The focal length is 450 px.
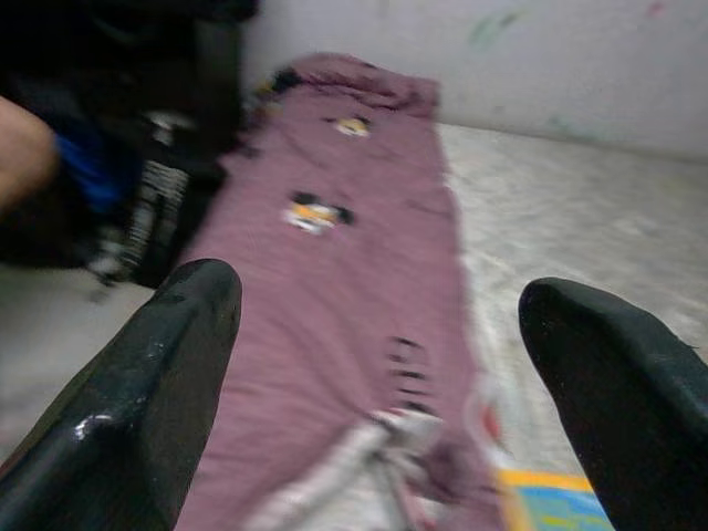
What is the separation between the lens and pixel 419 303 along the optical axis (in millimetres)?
629

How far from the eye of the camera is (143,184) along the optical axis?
1.093m

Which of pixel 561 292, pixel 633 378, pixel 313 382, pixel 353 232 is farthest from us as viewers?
pixel 353 232

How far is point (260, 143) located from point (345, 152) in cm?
19.5

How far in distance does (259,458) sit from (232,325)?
34.6 cm

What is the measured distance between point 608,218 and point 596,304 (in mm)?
1089

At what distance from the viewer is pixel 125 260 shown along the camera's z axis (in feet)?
3.802

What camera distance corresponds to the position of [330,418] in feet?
1.535

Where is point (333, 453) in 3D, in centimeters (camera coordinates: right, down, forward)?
(-1.8, 15.5, 37.4)

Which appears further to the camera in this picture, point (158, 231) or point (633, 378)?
point (158, 231)

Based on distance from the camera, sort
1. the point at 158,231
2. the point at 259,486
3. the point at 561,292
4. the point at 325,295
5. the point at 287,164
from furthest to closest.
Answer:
the point at 158,231, the point at 287,164, the point at 325,295, the point at 259,486, the point at 561,292

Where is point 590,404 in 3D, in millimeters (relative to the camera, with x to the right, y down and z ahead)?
(41, 24, 78)

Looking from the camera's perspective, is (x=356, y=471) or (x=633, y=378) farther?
(x=356, y=471)

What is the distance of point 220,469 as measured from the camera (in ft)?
1.275

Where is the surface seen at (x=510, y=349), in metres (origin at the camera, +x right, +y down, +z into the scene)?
(0.217, 0.116, 0.630)

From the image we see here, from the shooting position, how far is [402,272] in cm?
69.0

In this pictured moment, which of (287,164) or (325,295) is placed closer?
(325,295)

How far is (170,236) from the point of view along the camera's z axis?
1.131 metres

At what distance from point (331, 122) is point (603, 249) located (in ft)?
2.359

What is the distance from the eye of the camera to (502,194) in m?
1.052

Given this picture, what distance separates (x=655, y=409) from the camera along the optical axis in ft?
0.204

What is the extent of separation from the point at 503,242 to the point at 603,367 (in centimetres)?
83.6

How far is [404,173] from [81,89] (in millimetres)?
772
